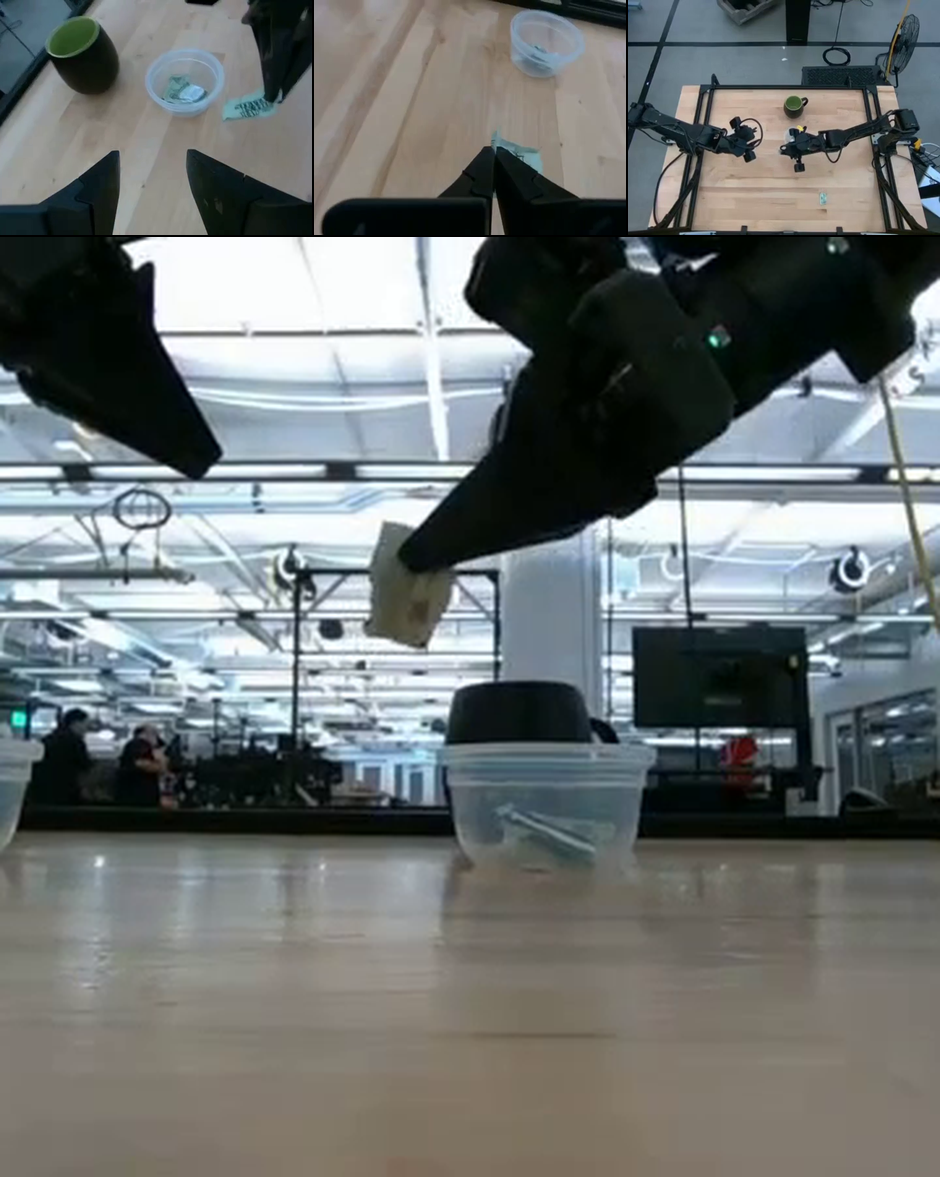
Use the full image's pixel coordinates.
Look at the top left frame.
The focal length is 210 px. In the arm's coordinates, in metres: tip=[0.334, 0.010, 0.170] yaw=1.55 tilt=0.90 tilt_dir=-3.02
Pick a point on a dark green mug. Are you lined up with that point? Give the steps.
Dark green mug: pixel (83, 53)
Going straight down, the gripper lands at: (166, 208)
Error right in the picture ≈ -0.096 m
Error up in the picture ≈ 0.188 m
Picture right, in the arm's axes = (cos(yaw), sin(yaw)) = (cos(1.55), sin(1.55)) = (0.021, 1.000)
Picture up, in the arm's axes = (-sin(yaw), cos(yaw)) = (-1.000, 0.021)
Move = error right · picture right + error up · picture up = -0.096 · (0.021, 1.000) + 0.188 · (-1.000, 0.021) = (-0.190, -0.092) m
Target = tip + move = (0.334, 0.010) + (-0.190, -0.092) = (0.144, -0.082) m
Distance to move = √((-0.190)² + (-0.092)²) = 0.211 m
Lined up (within 0.02 m)? 0.211 ≥ 0.02, so no
